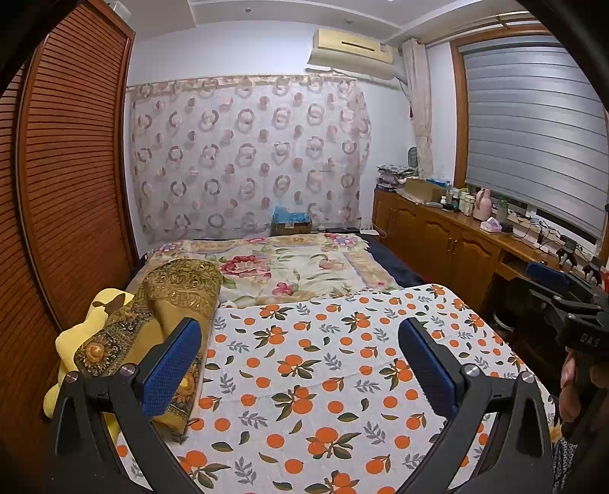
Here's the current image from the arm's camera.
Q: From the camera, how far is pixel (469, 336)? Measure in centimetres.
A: 35.8cm.
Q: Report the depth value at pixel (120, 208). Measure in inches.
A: 36.6in.
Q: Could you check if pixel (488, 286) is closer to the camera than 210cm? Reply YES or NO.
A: YES.
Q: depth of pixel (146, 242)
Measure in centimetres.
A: 193.5cm.
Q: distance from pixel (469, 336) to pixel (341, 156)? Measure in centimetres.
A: 198.9cm.
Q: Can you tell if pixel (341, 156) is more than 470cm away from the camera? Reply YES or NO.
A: NO.
